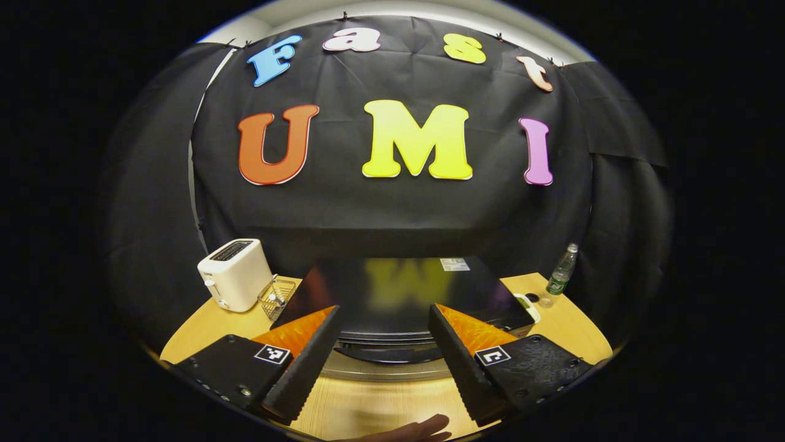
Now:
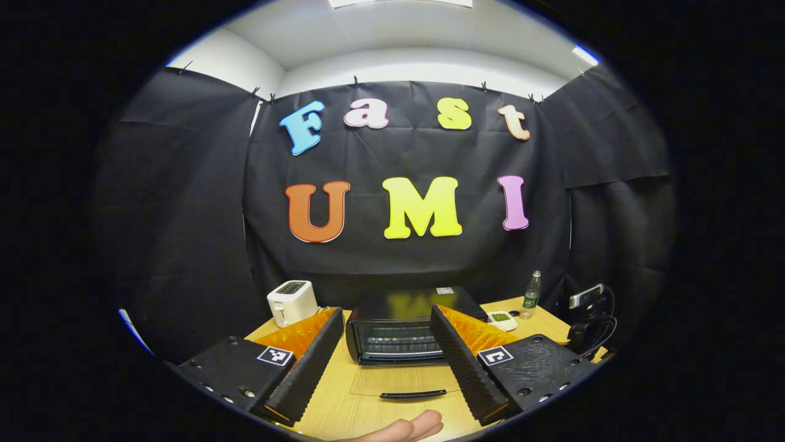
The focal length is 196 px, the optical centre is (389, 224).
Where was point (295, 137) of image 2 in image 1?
[261, 69]
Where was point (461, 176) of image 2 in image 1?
[472, 109]
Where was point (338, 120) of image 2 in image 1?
[315, 47]
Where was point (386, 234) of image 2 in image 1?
[366, 171]
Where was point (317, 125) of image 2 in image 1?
[289, 54]
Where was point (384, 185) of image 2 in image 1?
[367, 108]
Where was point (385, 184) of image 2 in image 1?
[368, 107]
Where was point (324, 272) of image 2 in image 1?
[280, 225]
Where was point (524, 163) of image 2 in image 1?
[547, 113]
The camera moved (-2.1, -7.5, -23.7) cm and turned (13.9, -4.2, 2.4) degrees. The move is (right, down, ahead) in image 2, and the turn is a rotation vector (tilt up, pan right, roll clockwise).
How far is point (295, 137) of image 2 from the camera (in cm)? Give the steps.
In image 1: (261, 69)
Lens distortion: too large to triangulate
Depth by eye ≈ 81.3 cm
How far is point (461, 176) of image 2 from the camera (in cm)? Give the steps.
In image 1: (472, 109)
Lens distortion: too large to triangulate
Depth by eye ≈ 80.6 cm
